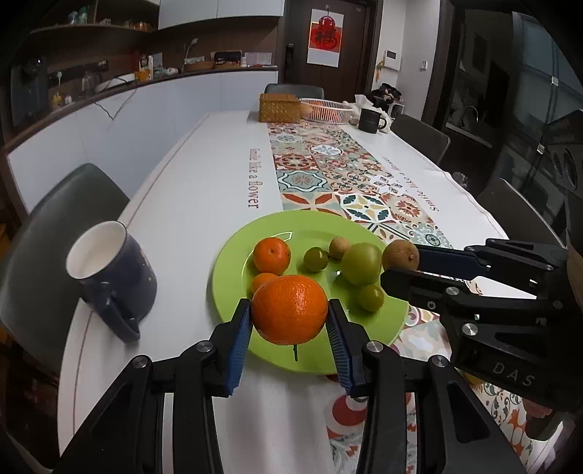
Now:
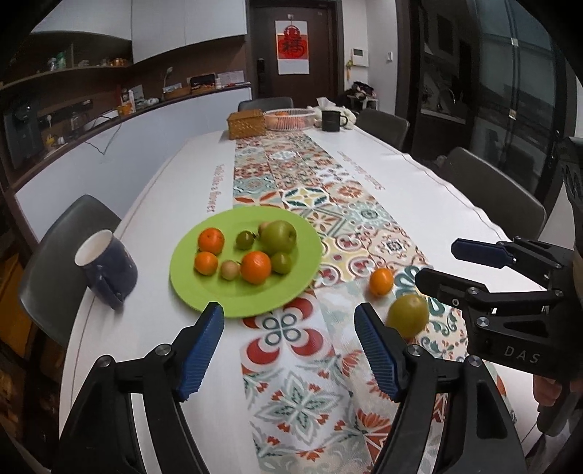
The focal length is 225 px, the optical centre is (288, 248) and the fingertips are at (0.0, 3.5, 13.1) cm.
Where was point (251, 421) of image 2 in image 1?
out of view
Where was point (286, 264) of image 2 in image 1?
[378, 301]
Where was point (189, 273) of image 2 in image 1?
[240, 294]
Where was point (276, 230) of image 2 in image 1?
[365, 256]
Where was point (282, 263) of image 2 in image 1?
[375, 300]
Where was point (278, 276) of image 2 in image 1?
[365, 314]
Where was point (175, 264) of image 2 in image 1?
[219, 280]
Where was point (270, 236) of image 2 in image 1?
[358, 263]
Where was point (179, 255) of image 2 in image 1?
[224, 266]
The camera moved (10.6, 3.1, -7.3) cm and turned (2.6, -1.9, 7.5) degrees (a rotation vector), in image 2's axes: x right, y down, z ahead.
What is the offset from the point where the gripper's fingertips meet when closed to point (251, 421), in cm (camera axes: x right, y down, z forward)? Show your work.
Same point in image 1: out of view, so can't triangulate
Depth: about 16.2 cm
Right of the camera: about -3.5 cm
Down from the camera: about 16.2 cm
From the fingertips = (right, down, depth) - fingertips = (-3.5, 16.2, 16.2) - (0.0, 3.5, 13.1) = (-3.5, 12.7, 3.1) cm
Between the fingers? no
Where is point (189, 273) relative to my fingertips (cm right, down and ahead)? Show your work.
Same point in image 1: (240, 294)
Lens distortion: too large to triangulate
Depth: about 28.7 cm
Right of the camera: about -13.7 cm
Down from the camera: about 3.5 cm
From the fingertips = (right, down, depth) - fingertips = (-13.7, 3.5, 28.7) - (0.0, 3.5, 13.1) = (-13.7, 0.0, 15.6) cm
Between the fingers? no
